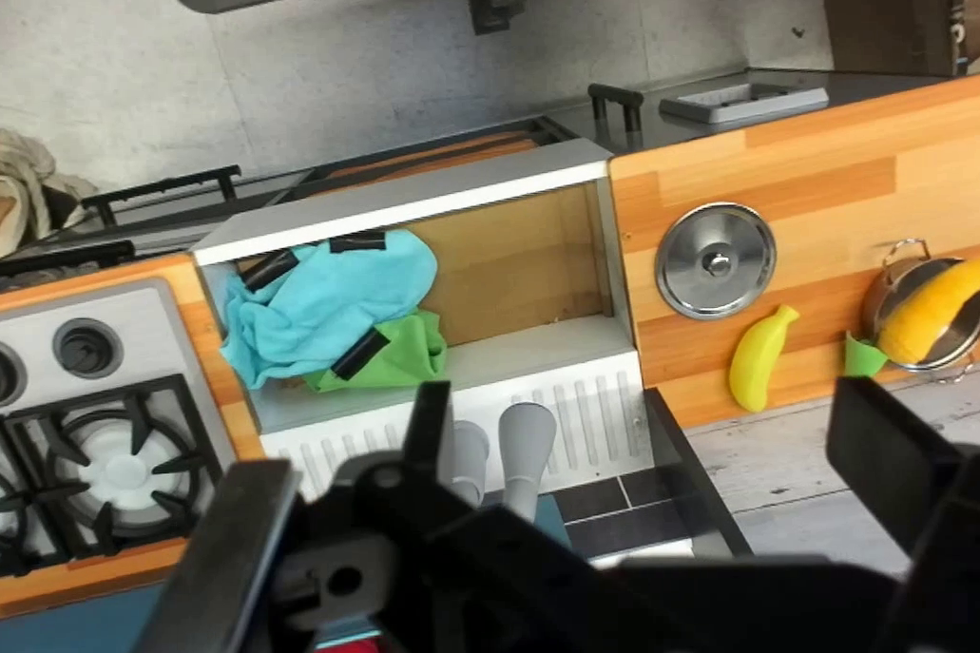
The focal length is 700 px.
How wide do my fingers need to spread to hold the steel lid? In mm, please. -> 100 mm
Not the pixel distance, the real one: how far is the steel lid at (719, 244) from the pot at (904, 276)? In mm, please. -> 161 mm
